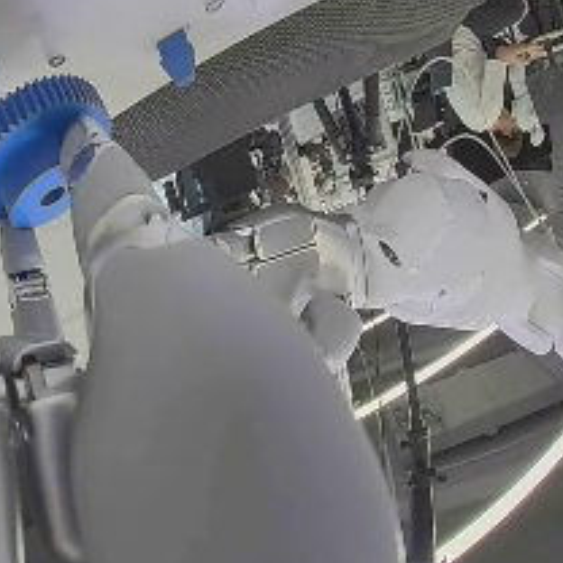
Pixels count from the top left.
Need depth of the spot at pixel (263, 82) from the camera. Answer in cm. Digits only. 40.1
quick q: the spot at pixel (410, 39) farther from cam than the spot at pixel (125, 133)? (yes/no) Yes
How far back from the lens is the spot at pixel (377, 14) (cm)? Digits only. 33.7
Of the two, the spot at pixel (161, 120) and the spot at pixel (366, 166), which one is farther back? spot at pixel (366, 166)
